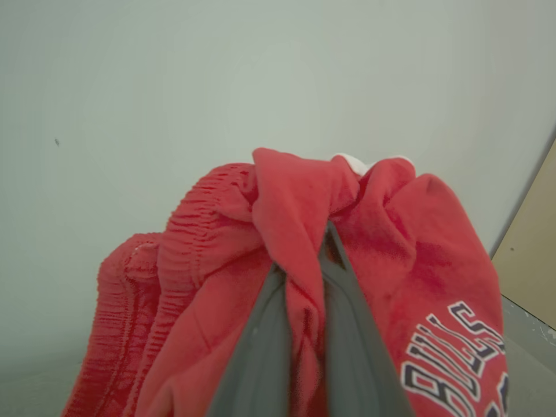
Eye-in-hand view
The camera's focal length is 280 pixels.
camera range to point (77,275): 428 mm
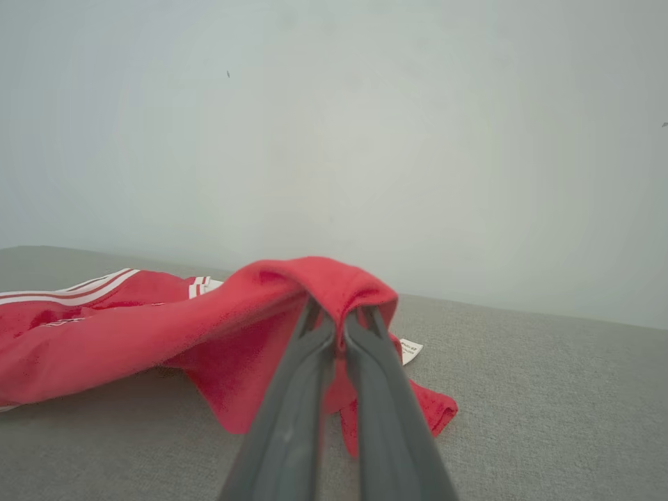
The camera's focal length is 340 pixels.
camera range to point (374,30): 443 mm
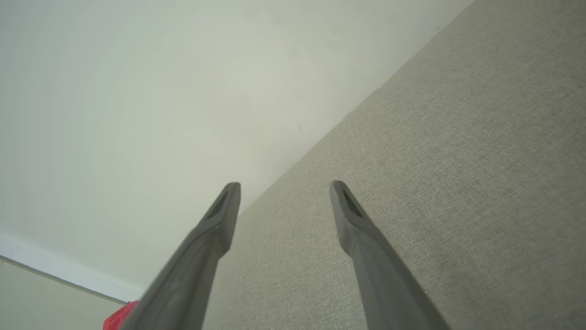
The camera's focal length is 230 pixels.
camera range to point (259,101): 556 mm
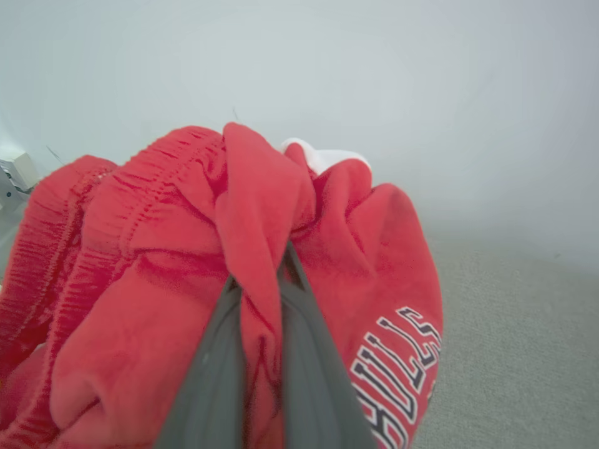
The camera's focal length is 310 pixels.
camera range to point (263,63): 417 mm
